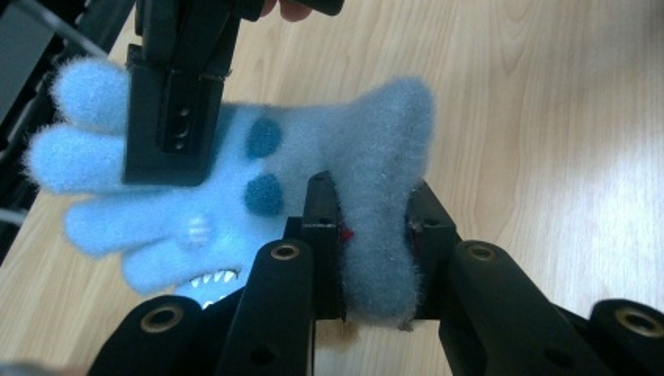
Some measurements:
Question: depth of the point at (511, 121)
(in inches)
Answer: 9.0 in

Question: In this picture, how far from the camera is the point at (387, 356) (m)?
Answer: 0.205 m

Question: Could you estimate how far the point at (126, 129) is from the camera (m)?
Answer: 0.096 m

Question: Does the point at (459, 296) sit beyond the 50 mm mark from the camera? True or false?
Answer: true

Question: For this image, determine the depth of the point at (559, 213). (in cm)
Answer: 19.9 cm

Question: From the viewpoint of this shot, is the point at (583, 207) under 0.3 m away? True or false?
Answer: true

